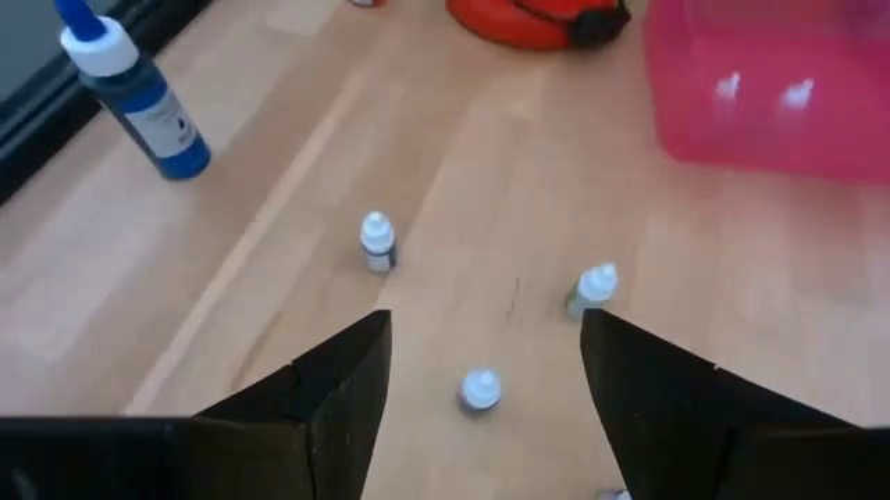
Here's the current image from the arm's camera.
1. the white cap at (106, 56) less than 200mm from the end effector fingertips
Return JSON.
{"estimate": false}
